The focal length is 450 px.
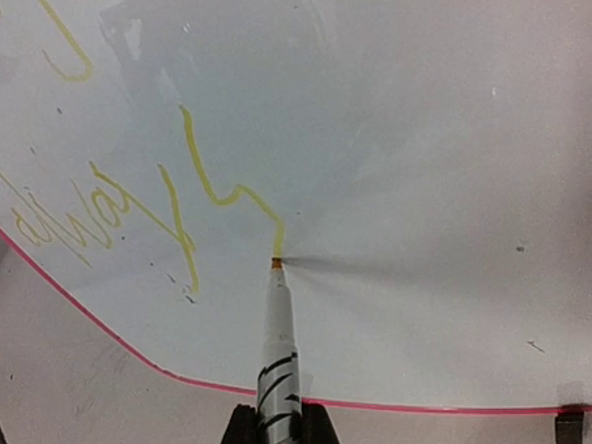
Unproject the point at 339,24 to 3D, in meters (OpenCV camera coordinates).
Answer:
(0.008, -0.036, 0.076)

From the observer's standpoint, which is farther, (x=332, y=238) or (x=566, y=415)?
(x=566, y=415)

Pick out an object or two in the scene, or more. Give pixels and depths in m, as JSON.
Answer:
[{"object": "marker", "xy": [276, 331], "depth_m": 0.115}]

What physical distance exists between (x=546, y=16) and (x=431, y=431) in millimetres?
214

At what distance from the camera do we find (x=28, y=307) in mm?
467

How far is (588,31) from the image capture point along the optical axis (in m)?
0.060

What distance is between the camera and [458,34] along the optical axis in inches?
2.74

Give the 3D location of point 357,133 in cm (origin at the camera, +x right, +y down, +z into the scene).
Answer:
(1.3, -1.9, 9.4)

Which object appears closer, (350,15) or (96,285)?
(350,15)

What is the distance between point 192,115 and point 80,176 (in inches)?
2.46

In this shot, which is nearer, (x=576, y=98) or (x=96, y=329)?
(x=576, y=98)

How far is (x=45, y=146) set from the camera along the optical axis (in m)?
0.135

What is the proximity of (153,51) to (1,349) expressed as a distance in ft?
1.739

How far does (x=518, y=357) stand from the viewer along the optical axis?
14.8 centimetres

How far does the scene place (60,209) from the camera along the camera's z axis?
16.4 cm

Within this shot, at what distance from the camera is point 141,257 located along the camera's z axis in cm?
17.2

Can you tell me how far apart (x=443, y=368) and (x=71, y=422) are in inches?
13.17

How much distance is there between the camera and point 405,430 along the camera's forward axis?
22.2cm
